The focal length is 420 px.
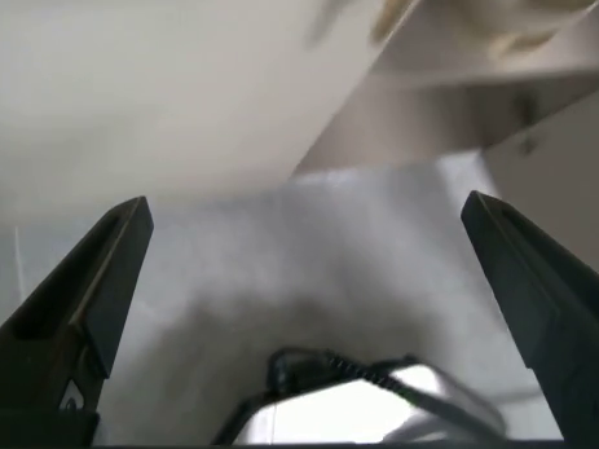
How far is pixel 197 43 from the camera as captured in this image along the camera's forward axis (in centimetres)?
26.3

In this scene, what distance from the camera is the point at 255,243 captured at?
77.7 centimetres

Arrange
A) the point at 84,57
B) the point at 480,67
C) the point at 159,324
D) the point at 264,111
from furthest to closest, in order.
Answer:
the point at 159,324 > the point at 480,67 > the point at 264,111 > the point at 84,57

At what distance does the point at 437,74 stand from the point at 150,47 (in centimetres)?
30.2

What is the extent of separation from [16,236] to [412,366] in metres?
0.636

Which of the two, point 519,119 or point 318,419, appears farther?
point 519,119

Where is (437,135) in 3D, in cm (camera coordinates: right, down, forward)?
(25.0, -16.2, 78.1)

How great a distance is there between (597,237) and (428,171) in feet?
1.120

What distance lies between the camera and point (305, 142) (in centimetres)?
50.6

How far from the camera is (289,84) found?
0.347 m

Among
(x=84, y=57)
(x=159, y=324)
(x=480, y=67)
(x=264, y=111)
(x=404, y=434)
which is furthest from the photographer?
(x=159, y=324)

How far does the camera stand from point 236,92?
34.0 centimetres

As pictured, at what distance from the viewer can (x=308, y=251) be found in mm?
803

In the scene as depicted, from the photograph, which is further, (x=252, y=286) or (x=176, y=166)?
(x=252, y=286)

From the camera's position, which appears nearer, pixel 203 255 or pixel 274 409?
pixel 274 409

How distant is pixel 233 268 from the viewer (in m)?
0.758

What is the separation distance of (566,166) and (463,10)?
0.345 m

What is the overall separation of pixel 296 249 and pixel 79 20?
611mm

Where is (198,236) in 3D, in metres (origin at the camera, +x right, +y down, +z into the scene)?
(-0.182, 0.021, 0.749)

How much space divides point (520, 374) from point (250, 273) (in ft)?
1.954

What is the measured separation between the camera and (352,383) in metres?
0.522

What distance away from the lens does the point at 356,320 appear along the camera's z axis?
0.805m

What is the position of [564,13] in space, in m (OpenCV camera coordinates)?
(0.249, -0.199, 0.409)
